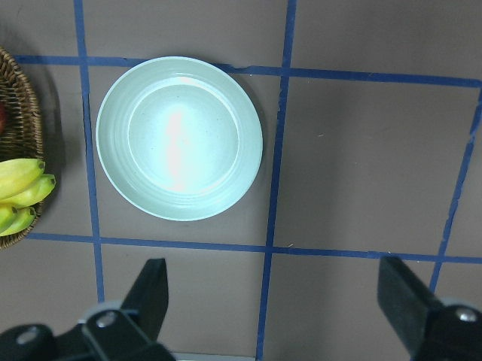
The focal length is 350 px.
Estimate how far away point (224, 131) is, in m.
0.427
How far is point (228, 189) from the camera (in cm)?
44.1
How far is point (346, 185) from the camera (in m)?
0.455
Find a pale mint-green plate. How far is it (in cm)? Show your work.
Location: (179, 137)
Edge pixels: (97, 122), (262, 155)
Apparent size = √((262 − 97)² + (155 − 122)²) = 168 px
Real size ≈ 19.6 cm
Depth = focal length × real size / apparent size = 350 × 19.6 / 168 = 40.8 cm
